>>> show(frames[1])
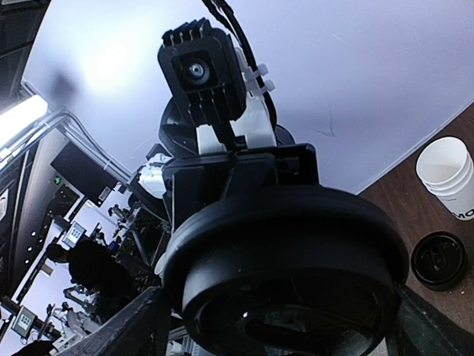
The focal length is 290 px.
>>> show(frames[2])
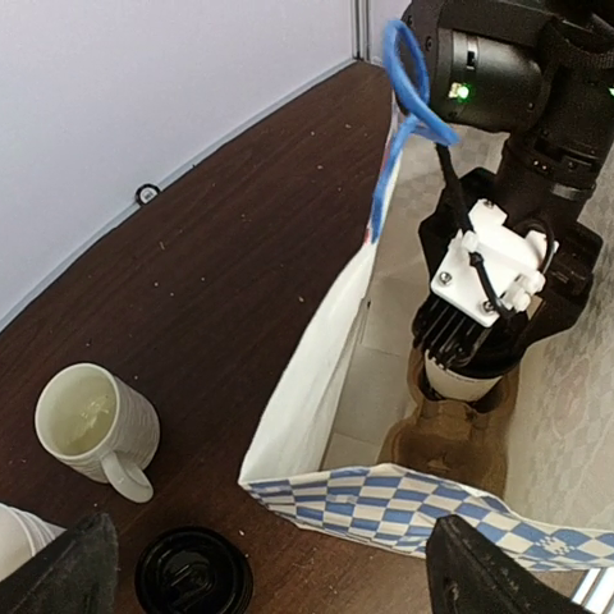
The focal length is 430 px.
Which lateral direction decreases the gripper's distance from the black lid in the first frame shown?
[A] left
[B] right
B

